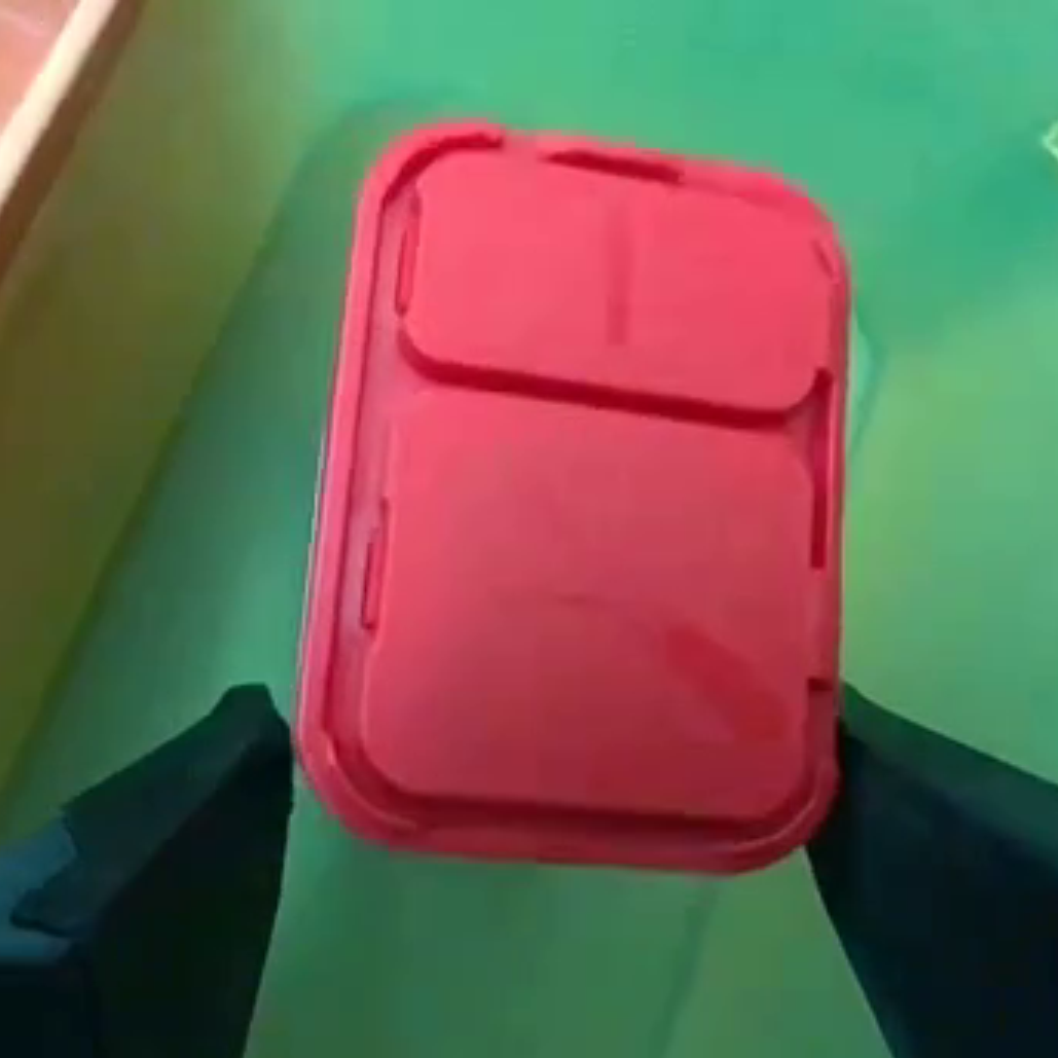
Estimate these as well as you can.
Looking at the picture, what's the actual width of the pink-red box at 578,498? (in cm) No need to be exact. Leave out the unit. 5
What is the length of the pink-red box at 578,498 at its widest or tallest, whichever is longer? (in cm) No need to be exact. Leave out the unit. 7
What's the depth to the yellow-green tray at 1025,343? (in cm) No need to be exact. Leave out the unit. 15
